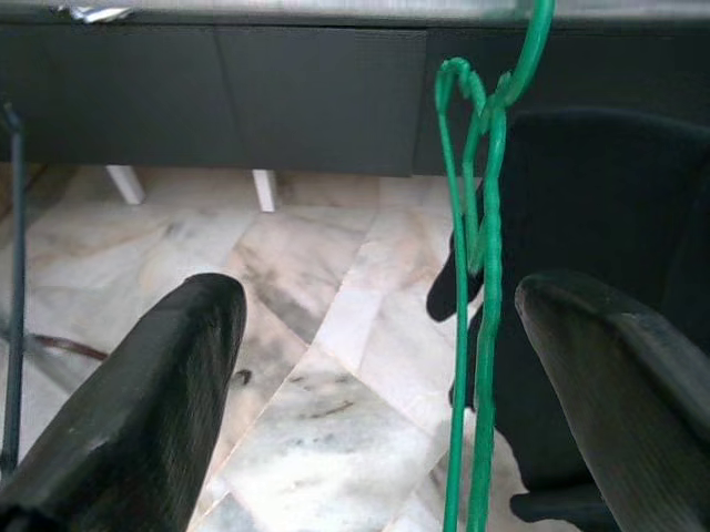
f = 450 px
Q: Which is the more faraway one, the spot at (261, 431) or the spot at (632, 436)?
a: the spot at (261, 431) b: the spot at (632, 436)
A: a
